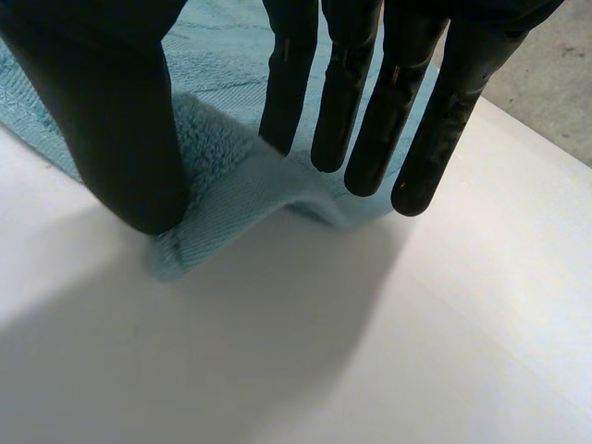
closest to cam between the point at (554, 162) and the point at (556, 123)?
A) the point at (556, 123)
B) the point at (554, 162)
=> B
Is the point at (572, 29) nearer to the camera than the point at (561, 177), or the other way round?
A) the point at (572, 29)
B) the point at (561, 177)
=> B
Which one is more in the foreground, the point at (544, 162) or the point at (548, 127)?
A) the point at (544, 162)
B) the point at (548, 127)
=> A
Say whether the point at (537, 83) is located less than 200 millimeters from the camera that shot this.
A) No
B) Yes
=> A
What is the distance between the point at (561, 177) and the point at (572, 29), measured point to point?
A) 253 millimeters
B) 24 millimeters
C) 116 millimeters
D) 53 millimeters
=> A
